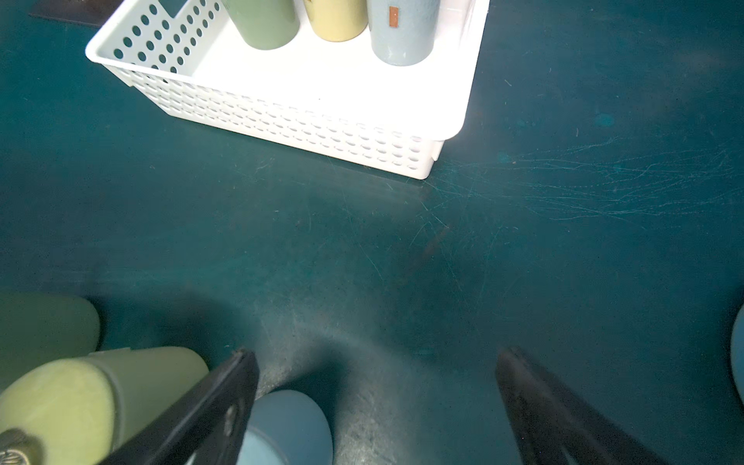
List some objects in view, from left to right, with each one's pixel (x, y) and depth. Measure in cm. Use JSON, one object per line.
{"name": "yellow cup", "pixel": [73, 411], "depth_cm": 13.7}
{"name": "green cup", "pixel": [263, 24], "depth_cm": 30.8}
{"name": "white plastic basket", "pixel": [311, 93], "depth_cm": 31.4}
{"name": "blue cup", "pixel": [402, 32], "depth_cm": 27.5}

